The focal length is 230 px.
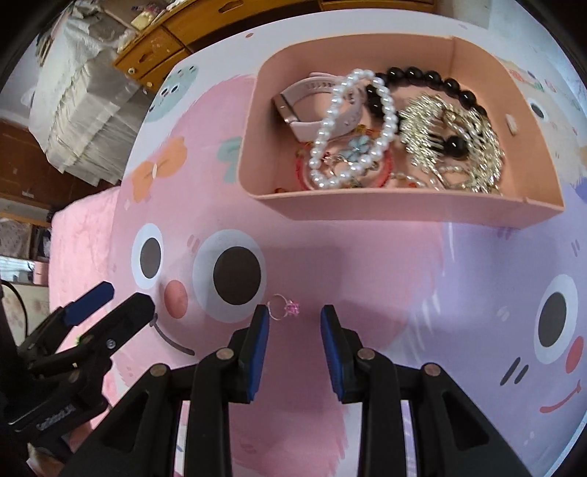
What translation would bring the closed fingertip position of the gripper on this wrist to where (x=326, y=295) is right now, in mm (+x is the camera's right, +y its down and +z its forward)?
(18, -11, 3)

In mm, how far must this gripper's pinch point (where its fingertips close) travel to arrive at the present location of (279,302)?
17

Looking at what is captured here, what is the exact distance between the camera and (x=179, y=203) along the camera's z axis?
18.5cm

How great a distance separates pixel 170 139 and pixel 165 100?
10.9 cm

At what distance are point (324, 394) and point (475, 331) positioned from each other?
0.104 meters

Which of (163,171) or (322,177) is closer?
(322,177)

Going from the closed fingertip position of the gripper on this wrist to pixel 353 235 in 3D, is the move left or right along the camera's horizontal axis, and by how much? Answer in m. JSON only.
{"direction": "right", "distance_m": 0.034}

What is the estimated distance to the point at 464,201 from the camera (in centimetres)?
7.5

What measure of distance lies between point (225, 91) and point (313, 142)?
143 mm

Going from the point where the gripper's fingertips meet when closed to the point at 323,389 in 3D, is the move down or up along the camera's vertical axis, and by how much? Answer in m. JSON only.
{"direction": "down", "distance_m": 0.052}

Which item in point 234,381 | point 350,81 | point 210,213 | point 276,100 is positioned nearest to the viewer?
point 234,381

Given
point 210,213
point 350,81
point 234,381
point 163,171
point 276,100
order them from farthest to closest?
point 163,171, point 210,213, point 276,100, point 350,81, point 234,381

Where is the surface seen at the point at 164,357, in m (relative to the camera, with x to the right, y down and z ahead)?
(-0.128, 0.103, 0.176)

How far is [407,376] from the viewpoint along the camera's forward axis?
0.215 feet

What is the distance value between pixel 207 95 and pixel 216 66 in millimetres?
63

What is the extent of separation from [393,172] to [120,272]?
0.301 metres

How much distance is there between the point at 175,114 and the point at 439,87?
286 mm

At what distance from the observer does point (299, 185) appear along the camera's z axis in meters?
0.140

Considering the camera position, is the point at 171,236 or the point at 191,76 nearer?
the point at 171,236

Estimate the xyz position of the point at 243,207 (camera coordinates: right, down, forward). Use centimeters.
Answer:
(-3.7, -3.3, 15.9)

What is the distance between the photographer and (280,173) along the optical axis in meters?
0.139

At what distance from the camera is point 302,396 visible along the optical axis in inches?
5.08

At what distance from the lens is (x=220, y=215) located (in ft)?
0.543

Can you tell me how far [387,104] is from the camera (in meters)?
0.107

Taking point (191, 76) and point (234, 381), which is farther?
point (191, 76)

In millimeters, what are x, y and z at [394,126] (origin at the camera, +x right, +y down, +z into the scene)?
(58, -73, 105)

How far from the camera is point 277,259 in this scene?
0.476 feet
